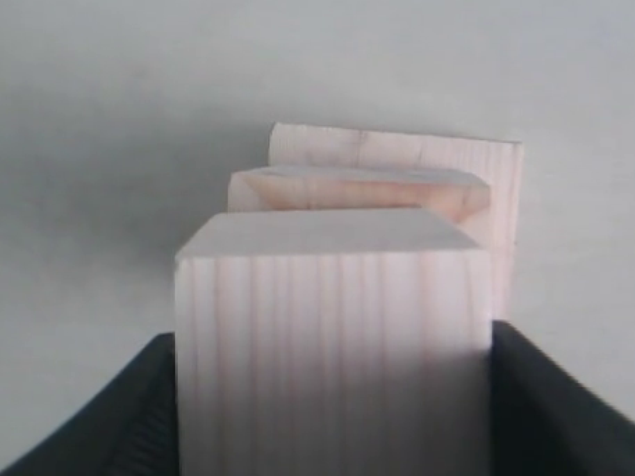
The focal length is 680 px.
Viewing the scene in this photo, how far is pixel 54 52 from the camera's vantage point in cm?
31.2

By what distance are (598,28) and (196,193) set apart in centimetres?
18.3

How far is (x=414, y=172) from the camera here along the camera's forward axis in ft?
0.628

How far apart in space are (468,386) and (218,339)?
0.126ft

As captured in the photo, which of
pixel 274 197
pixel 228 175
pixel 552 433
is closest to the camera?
pixel 552 433

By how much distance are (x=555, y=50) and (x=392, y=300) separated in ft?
0.681

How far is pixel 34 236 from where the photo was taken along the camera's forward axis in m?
0.326

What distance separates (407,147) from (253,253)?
0.382 feet

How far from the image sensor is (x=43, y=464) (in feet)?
0.264

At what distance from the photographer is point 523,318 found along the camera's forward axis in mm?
291

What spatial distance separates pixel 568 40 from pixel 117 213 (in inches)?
8.27

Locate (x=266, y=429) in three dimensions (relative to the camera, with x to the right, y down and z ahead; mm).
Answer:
(-8, 28, 104)

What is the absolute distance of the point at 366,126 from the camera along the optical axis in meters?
0.292

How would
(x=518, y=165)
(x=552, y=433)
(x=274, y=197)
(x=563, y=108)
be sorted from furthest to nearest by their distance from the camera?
(x=563, y=108) > (x=518, y=165) > (x=274, y=197) > (x=552, y=433)

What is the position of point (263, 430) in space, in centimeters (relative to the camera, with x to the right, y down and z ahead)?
(-0.8, 2.8, 10.4)

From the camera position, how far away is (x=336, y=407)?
10.4 centimetres

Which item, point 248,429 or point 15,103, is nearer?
point 248,429

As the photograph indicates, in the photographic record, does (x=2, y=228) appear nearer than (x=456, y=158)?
No

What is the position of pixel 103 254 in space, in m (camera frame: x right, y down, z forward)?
(-0.100, 0.008, 0.321)

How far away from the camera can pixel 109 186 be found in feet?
1.037

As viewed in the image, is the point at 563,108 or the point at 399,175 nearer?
the point at 399,175

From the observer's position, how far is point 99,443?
8.4 cm

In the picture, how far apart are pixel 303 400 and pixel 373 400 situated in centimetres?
1.0
